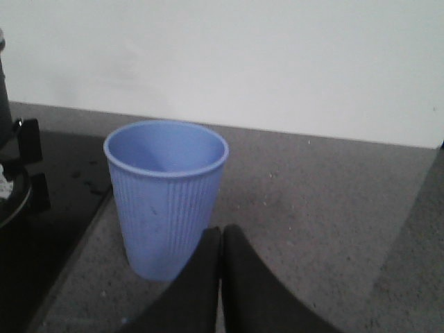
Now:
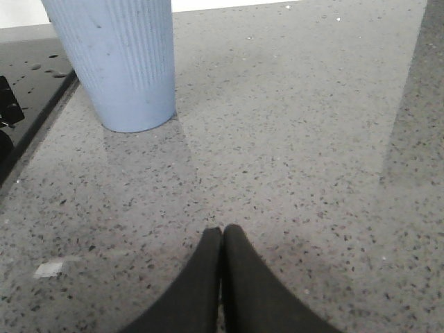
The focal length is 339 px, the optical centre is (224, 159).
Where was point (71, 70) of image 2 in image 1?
[108, 185]
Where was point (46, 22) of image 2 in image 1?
[90, 109]
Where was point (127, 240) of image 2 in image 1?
out of view
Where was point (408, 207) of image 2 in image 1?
out of view
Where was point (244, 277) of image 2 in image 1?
on the gripper
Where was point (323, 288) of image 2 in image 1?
out of view
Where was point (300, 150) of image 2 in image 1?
out of view
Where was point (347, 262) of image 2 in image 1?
out of view
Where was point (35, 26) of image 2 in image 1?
[78, 110]
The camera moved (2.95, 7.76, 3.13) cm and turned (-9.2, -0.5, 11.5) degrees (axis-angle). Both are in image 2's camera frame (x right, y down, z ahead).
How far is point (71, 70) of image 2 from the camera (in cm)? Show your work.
Same point in image 1: (108, 185)
Lens distortion: small
Corrected for the turn = (108, 185) rotated by (9.2, 0.5, -11.5) degrees = (114, 153)
Disparity in y = 153 - 70 = 83 px
Pixels from centre = 153 - 159 = -6 px
Depth = (focal length × move down - pixels from centre × move ahead) / disparity = (339 × 7.76 - (-6) × 3.13) / 83 = (2630.64 - (-18.78)) / 83 = 2649.42 / 83 = 31.9 cm
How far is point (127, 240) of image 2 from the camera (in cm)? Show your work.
Same point in image 1: out of view, so can't triangulate
Depth ≈ 16.3 cm
